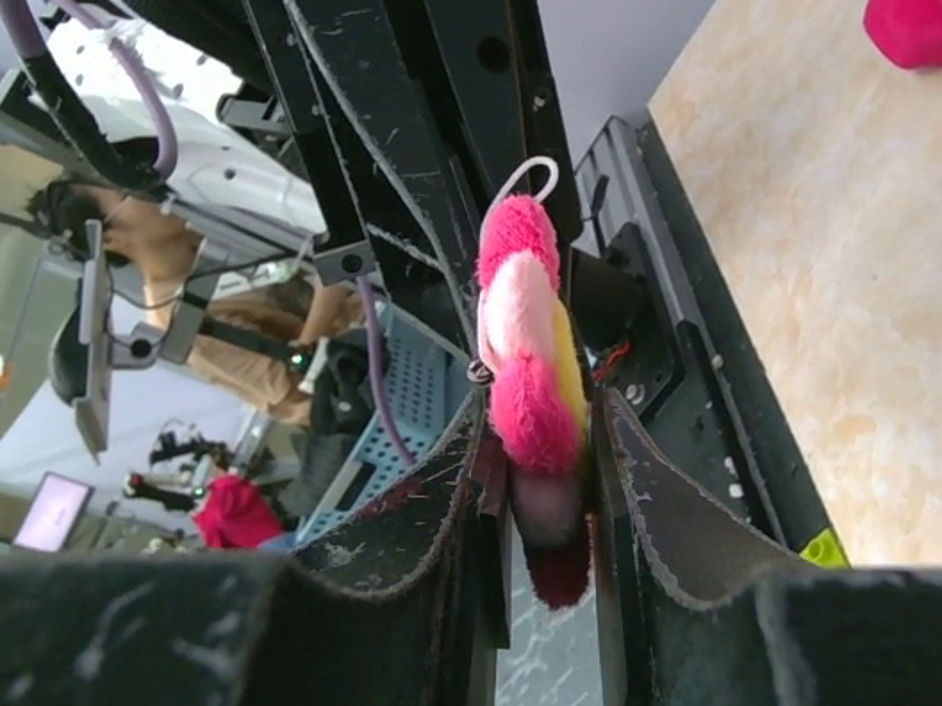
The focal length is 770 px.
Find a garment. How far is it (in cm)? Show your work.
Pixel: (236, 521)
Endpoints: (201, 532), (262, 499)
Size in pixels = √((262 - 201)² + (532 - 499)²) = 69 px
True size ≈ 23.8 cm
Distance = focal length · true size / size in pixels = 770 · 23.8 / 69 = 265.6 cm
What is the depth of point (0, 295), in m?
3.028
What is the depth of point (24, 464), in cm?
340.3
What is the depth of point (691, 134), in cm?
62.1
